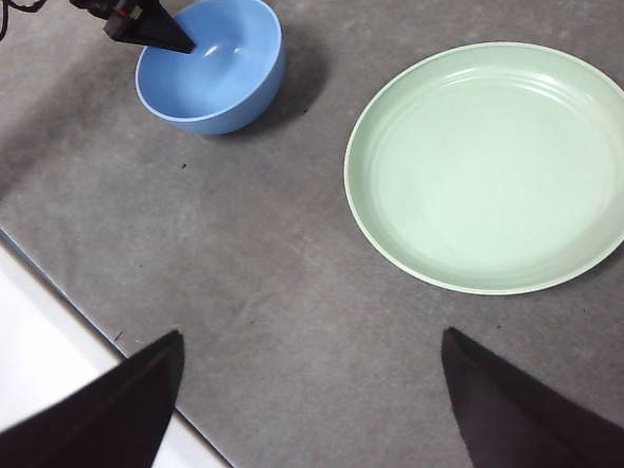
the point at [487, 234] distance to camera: 33.4 centimetres.
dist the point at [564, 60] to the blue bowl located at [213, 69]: 30.5 centimetres.
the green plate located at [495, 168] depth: 35.2 centimetres.
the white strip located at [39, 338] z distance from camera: 40.5 centimetres.
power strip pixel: Not in view.
